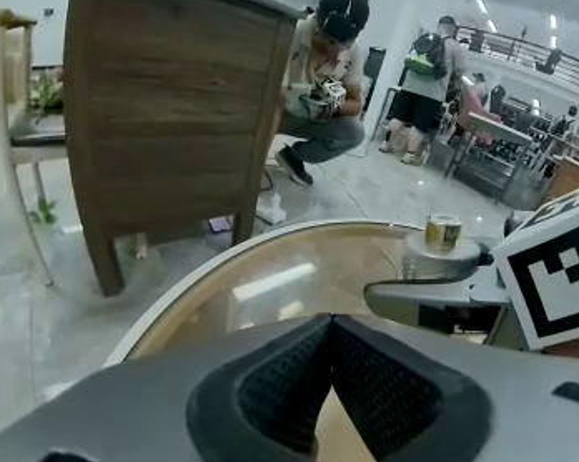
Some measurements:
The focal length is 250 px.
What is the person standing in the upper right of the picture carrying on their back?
A backpack.
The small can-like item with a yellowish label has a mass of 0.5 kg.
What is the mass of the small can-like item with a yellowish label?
Its mass is 0.5 kg.
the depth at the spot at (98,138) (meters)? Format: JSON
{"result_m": 0.413}
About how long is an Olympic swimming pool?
50 metres
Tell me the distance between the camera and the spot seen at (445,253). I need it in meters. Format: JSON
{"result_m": 0.181}
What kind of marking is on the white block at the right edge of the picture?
It has a black-and-white square marker pattern.
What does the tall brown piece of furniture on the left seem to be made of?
It seems to be made of wood.
